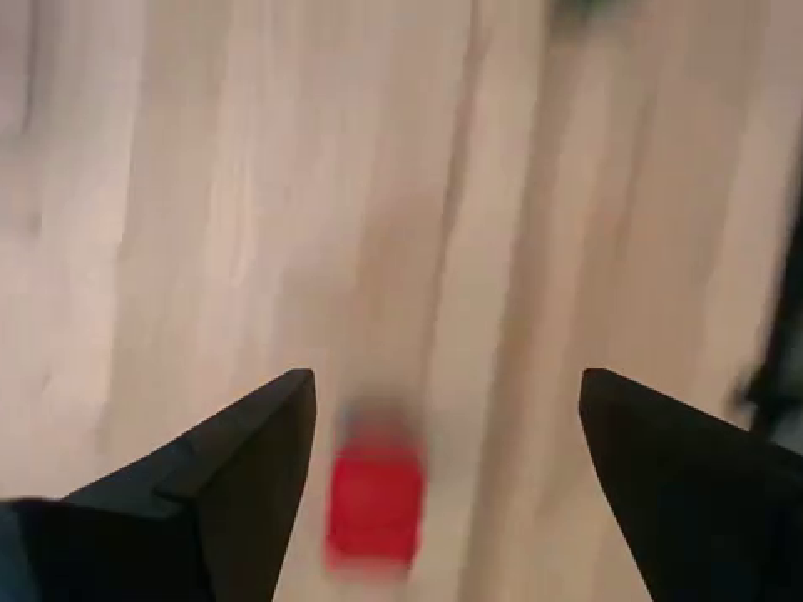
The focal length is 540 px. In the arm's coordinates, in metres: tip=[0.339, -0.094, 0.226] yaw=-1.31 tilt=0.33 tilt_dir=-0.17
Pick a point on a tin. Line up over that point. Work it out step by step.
Tin: pixel (375, 500)
Where the gripper would land: (360, 318)
Gap right in the image ≈ 0.001 m
Gap up in the image ≈ -0.084 m
Image right, in the arm's axes = (cos(yaw), sin(yaw)) = (cos(-1.31), sin(-1.31)) = (0.258, -0.966)
Image up, in the arm's axes = (-sin(yaw), cos(yaw)) = (0.966, 0.258)
Move = gap right × image right + gap up × image up = 0.001 × (0.258, -0.966) + (-0.084) × (0.966, 0.258) = (-0.081, -0.023) m
New position = tip + move = (0.339, -0.094) + (-0.081, -0.023) = (0.258, -0.117) m
Length of the move = √((-0.081)² + (-0.023)²) = 0.084 m
Lined up before moving (within 0.02 m)? 0.084 ≥ 0.02, so no
